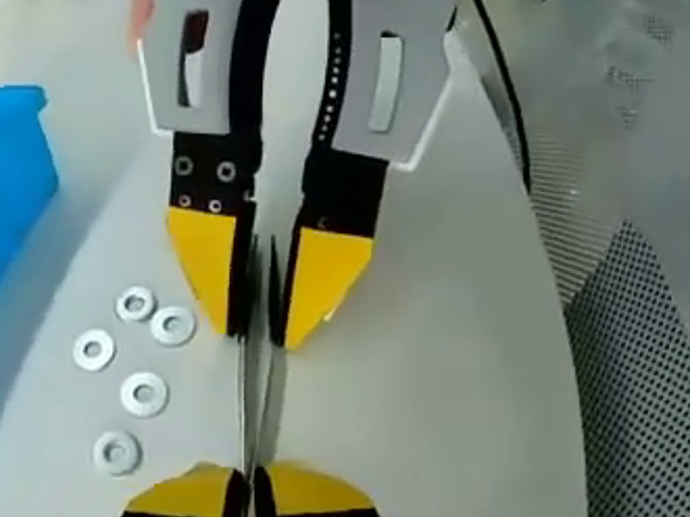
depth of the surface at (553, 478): 13 cm.
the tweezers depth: 13 cm.
